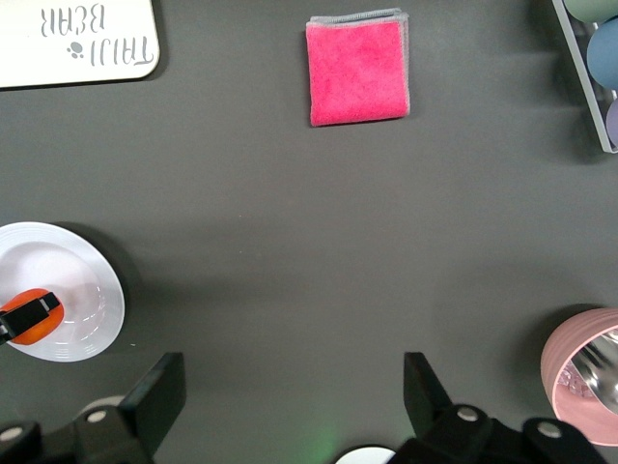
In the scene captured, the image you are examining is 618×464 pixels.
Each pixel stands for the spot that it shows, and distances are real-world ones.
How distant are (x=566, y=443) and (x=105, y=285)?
556 millimetres

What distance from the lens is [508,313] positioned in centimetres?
54.1

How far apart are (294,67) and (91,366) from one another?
55.3 centimetres

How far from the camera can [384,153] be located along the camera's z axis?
483mm

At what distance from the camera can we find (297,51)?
451 mm

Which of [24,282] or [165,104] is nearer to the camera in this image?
[165,104]

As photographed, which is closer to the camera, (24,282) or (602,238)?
(602,238)

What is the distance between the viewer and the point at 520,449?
96 millimetres

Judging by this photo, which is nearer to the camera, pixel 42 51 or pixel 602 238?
pixel 42 51

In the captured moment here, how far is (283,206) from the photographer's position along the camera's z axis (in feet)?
1.67

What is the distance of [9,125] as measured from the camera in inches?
19.22

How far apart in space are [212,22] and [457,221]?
1.310ft

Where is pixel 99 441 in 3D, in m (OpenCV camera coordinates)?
(-0.056, 0.055, 0.097)

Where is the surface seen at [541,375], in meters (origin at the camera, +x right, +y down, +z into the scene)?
(0.326, 0.202, 0.527)

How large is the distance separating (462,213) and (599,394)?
32.2 centimetres

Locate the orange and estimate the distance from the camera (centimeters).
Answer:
(42,327), 49.1 centimeters

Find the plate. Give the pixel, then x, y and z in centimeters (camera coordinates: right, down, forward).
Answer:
(91, 279), at (-31.9, 6.7, 53.5)

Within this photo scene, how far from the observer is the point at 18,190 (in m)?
0.52

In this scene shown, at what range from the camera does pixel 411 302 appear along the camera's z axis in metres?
0.54
